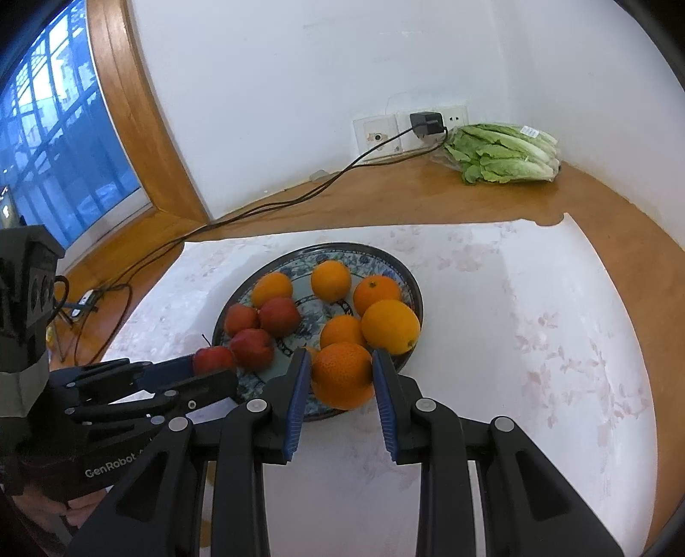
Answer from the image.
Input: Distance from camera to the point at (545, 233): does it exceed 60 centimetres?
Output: No.
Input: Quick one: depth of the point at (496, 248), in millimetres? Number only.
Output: 229
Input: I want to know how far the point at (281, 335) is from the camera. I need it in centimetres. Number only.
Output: 20.2
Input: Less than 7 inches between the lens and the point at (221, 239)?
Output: No.
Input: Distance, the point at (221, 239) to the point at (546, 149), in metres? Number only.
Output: 0.576
